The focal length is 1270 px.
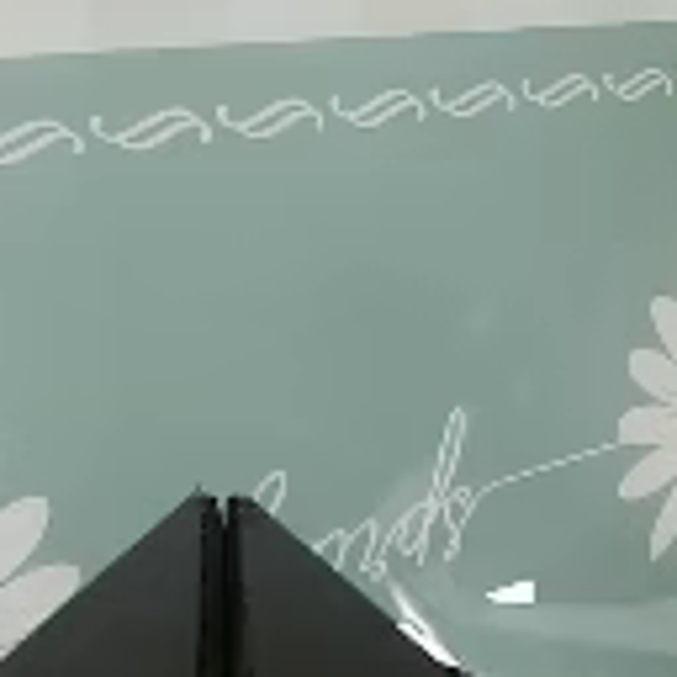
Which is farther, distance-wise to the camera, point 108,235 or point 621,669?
point 621,669

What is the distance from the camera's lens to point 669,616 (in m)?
0.440

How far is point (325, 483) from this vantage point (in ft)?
1.115

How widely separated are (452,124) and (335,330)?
6.7cm

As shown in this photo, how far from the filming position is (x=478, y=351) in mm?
369

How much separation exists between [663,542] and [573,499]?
5.0cm

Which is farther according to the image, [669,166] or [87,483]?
[669,166]

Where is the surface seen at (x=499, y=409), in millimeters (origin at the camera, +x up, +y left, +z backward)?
(-21, -47, -377)

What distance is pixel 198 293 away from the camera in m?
0.308

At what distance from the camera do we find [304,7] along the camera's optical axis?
31.7 cm

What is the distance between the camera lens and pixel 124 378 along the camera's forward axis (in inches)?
11.75

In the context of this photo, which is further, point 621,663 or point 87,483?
point 621,663

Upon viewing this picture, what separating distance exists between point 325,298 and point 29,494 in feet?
0.307

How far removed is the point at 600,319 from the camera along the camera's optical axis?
39.9cm

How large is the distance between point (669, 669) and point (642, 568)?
0.042 m

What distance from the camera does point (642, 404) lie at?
417 millimetres

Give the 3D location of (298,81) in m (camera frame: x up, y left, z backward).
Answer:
(0.064, 0.010, -0.319)

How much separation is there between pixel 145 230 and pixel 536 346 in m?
0.138

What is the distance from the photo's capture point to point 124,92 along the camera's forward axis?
0.950 ft

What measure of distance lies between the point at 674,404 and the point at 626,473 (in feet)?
0.098

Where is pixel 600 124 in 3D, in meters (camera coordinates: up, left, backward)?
(0.064, -0.078, -0.389)
